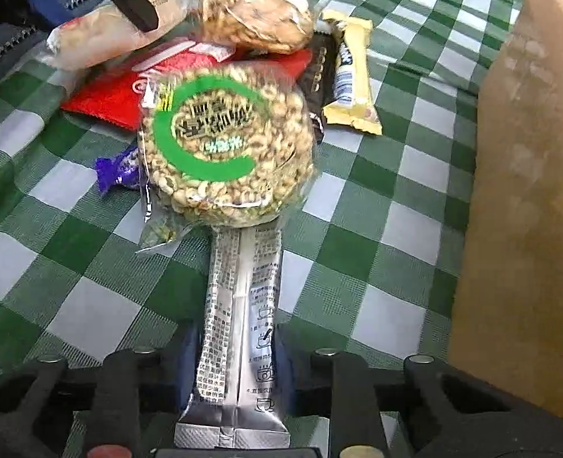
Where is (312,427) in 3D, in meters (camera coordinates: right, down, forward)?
(0.013, 0.077, 0.153)

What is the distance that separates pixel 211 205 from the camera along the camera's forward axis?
0.531 ft

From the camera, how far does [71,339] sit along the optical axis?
16.9 centimetres

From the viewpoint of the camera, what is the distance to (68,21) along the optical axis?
0.184 metres

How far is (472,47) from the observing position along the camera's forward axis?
37.5 centimetres

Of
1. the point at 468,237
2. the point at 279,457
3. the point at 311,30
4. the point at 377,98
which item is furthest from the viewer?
the point at 377,98

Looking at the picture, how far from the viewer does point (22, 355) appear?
159mm

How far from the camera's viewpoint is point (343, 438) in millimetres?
62

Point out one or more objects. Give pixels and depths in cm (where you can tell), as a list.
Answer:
- checked cloth [383,226]: 23.7 cm
- silver sachet [240,323]
- cardboard box [543,214]: 14.9 cm
- round rice cake [226,146]: 17.7 cm

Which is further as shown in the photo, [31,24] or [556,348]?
[31,24]

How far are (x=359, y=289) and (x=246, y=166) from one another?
8.5cm

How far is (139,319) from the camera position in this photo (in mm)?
181

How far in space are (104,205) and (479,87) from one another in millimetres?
318

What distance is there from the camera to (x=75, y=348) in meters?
0.167

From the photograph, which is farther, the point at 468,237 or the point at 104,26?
the point at 468,237

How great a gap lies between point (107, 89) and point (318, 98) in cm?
13.7

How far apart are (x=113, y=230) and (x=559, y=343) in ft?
0.660

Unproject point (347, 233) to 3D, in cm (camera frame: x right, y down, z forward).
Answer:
(3.5, 0.2, 23.0)
